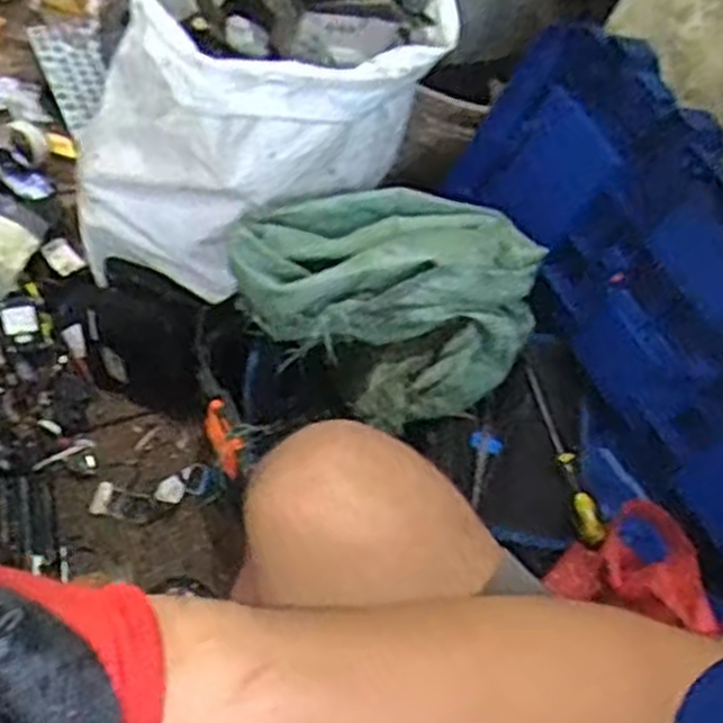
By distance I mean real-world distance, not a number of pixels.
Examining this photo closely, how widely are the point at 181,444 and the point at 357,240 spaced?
0.36 m

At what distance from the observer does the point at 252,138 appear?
0.73 m

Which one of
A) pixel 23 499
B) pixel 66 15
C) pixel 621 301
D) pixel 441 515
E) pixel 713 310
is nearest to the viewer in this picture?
pixel 441 515

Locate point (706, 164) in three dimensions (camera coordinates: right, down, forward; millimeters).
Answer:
(245, -138, 693)

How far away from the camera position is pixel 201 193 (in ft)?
2.58

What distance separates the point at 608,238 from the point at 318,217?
244mm

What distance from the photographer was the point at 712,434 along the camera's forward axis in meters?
0.74

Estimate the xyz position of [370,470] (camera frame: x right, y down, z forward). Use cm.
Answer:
(0.4, 5.7, 45.6)

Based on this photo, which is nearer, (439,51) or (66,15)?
(439,51)

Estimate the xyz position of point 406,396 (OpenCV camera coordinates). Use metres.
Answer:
(0.036, 0.031, 0.751)

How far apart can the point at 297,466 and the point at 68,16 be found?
1.12 m

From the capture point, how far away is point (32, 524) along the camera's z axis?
2.972 ft

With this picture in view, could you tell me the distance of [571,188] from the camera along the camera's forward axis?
32.01 inches

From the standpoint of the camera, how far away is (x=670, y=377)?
0.76m

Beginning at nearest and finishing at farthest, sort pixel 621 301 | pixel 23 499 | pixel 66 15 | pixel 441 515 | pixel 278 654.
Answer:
pixel 278 654 → pixel 441 515 → pixel 621 301 → pixel 23 499 → pixel 66 15

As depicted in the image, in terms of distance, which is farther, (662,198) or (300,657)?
(662,198)

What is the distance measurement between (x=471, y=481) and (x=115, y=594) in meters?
0.50

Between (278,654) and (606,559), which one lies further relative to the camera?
(606,559)

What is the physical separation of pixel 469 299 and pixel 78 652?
499 mm

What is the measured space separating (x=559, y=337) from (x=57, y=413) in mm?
550

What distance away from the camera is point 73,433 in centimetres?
96.8

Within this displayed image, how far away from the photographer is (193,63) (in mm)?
664

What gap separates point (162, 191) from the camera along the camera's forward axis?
0.80 metres
